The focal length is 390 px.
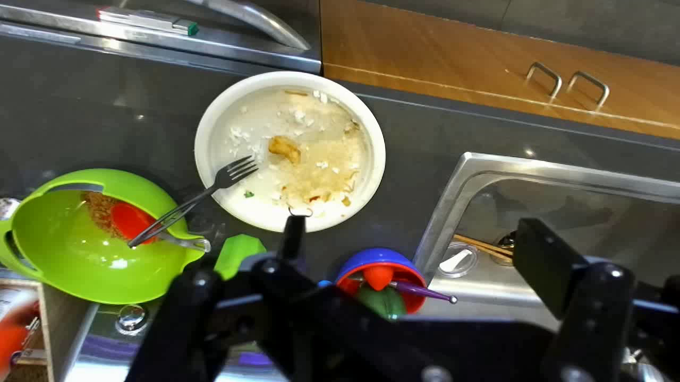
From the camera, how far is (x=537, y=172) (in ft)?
1.68

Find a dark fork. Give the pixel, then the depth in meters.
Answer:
(199, 198), 0.443 meters

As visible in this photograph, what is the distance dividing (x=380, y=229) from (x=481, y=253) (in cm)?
32.1

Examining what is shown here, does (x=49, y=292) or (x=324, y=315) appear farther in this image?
(x=49, y=292)

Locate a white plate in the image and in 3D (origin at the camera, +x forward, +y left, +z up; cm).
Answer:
[332,154], at (48.1, 1.0, 4.5)

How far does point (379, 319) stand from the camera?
87mm

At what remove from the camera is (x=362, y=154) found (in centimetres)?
48.4

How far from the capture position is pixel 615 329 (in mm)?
85

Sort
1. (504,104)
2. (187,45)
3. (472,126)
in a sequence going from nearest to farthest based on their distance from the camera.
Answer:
(187,45) < (472,126) < (504,104)

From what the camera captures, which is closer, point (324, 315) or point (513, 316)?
point (324, 315)

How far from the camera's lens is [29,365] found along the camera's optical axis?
0.53m

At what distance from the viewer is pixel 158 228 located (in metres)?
0.42

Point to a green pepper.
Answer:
[380, 302]

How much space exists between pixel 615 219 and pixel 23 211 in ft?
3.10

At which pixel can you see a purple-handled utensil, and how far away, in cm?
[422,290], 55.8 cm

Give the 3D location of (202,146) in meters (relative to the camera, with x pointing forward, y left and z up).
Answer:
(0.449, 0.159, 0.052)

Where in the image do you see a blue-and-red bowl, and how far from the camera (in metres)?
(374,257), 0.555 metres

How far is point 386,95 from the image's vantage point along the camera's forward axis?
1.499 ft

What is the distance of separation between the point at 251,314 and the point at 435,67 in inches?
25.72

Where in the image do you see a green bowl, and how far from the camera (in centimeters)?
[101,260], 51.4 centimeters

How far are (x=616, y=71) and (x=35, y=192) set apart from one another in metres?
1.14

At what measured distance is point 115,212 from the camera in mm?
477

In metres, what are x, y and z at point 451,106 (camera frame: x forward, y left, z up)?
(0.470, -0.134, 0.102)
